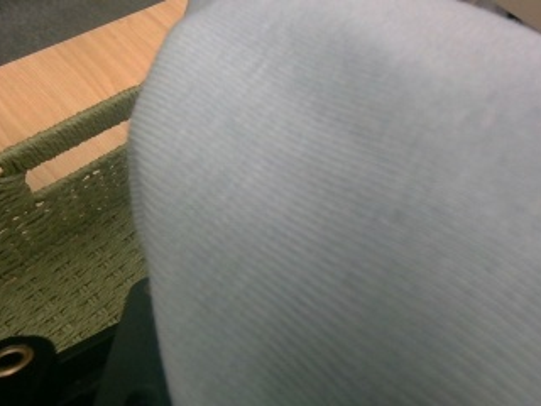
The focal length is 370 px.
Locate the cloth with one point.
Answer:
(374, 210)

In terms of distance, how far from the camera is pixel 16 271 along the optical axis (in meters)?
0.26

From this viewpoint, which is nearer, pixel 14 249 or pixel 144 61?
pixel 14 249

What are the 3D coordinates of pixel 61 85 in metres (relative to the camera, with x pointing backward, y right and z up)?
(-0.357, -0.208, 0.117)

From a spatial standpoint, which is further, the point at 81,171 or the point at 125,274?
the point at 125,274

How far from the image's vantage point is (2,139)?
1.045 feet

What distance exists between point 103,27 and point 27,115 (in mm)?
143

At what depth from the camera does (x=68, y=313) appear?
255 mm

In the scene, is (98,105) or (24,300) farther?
(24,300)

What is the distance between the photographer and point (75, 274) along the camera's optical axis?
10.61 inches

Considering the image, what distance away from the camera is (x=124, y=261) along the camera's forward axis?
28.2 cm

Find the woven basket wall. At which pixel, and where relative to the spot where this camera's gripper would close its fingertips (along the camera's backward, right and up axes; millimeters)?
(4, 220), offset (-103, -166, -4)

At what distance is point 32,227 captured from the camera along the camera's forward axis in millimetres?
241

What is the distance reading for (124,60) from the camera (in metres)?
0.39

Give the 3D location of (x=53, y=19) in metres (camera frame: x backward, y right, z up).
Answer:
(-1.178, -0.715, 0.604)

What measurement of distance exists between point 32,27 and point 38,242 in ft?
4.01

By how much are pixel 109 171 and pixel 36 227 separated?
6.1 centimetres

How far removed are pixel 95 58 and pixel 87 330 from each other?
0.28 metres

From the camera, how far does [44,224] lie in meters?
0.25
